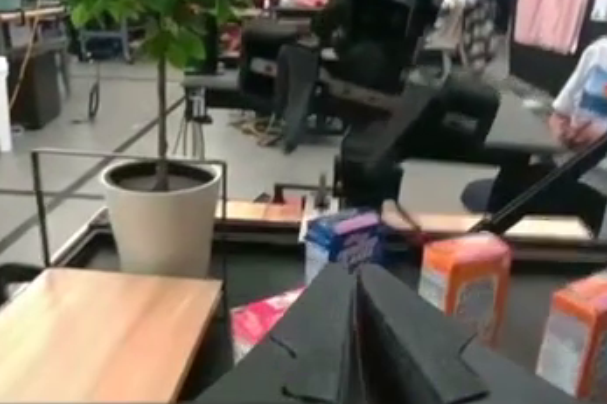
### How much do the fingers need to go left or right to get in line with the orange box at <466, 261>?
13.5 cm right

### Would the gripper still be short of the orange box at <466, 261> after advancing 50 cm in the direction it points? Return a boolean.
False

